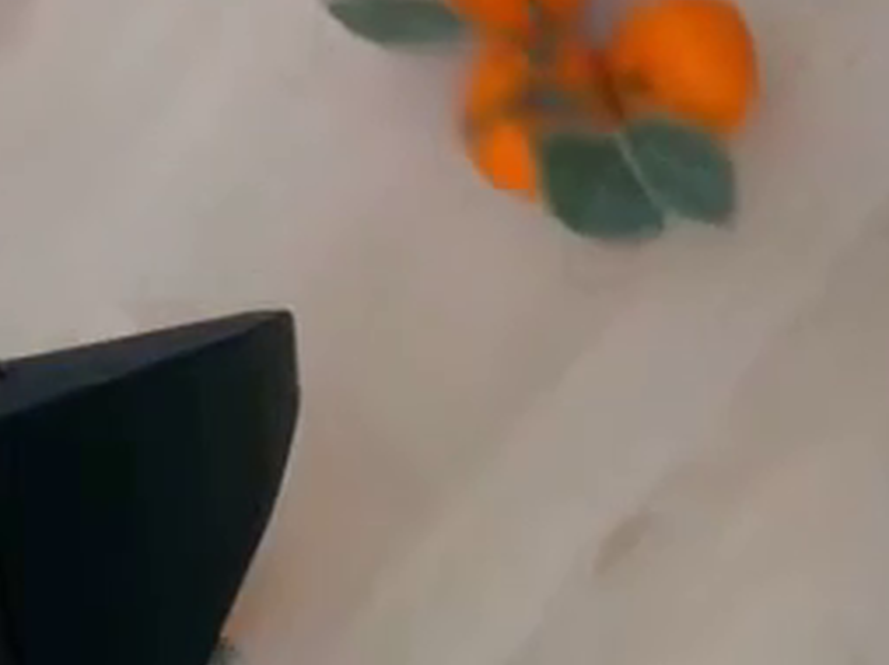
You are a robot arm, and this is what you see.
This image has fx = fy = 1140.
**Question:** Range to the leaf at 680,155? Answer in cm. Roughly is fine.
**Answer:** 29 cm

